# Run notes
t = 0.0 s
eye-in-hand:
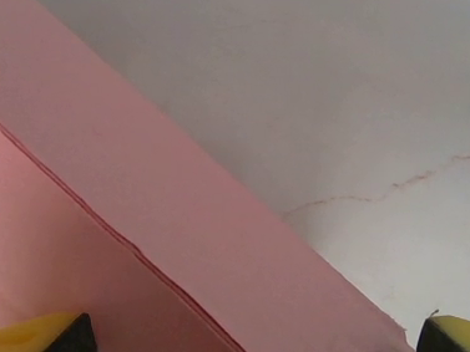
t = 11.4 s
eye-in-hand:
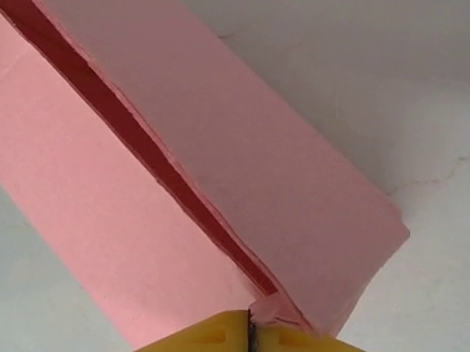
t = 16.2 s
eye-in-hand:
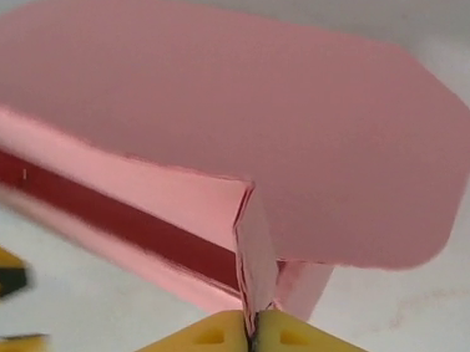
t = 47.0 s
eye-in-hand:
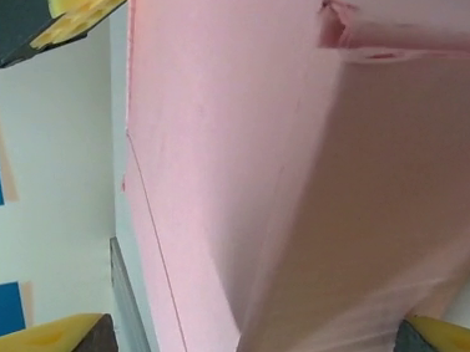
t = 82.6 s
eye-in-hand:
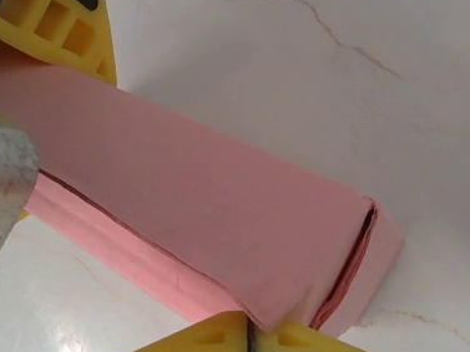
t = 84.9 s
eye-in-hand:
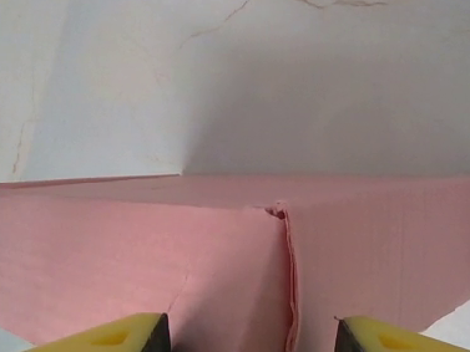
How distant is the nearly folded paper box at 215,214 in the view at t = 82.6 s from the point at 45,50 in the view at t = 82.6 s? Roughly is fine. The 3D distance between the point at 45,50 in the view at t = 82.6 s and the nearly folded paper box at 215,214 in the view at t = 82.6 s comes to 3 inches.
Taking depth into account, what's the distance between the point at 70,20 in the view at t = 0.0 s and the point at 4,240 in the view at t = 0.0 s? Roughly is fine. Measured point to point, the point at 70,20 in the view at t = 0.0 s and the point at 4,240 in the view at t = 0.0 s are 5 inches apart.
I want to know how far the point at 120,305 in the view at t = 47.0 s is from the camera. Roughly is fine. The point at 120,305 in the view at t = 47.0 s has a depth from the camera of 26 inches.
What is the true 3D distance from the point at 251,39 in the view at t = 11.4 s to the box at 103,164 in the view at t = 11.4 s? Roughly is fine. The real-world distance between the point at 251,39 in the view at t = 11.4 s and the box at 103,164 in the view at t = 11.4 s is approximately 5 inches.
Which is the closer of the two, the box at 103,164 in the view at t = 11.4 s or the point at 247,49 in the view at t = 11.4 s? Of the box at 103,164 in the view at t = 11.4 s and the point at 247,49 in the view at t = 11.4 s, the shallower in depth is the box at 103,164 in the view at t = 11.4 s.
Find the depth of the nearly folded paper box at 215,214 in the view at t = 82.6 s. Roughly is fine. The camera sees the nearly folded paper box at 215,214 in the view at t = 82.6 s at a depth of 4 inches.
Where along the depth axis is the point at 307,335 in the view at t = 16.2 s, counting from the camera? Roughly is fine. The point at 307,335 in the view at t = 16.2 s is at a depth of 3 inches.
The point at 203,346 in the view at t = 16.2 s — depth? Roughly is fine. Relative to the camera, the point at 203,346 in the view at t = 16.2 s sits at a depth of 3 inches.
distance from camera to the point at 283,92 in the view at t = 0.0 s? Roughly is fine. The distance from the camera to the point at 283,92 in the view at t = 0.0 s comes out to 8 inches.
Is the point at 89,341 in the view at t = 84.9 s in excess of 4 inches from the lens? no
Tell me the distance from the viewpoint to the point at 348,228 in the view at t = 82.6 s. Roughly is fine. The z-distance from the camera to the point at 348,228 in the view at t = 82.6 s is 4 inches.
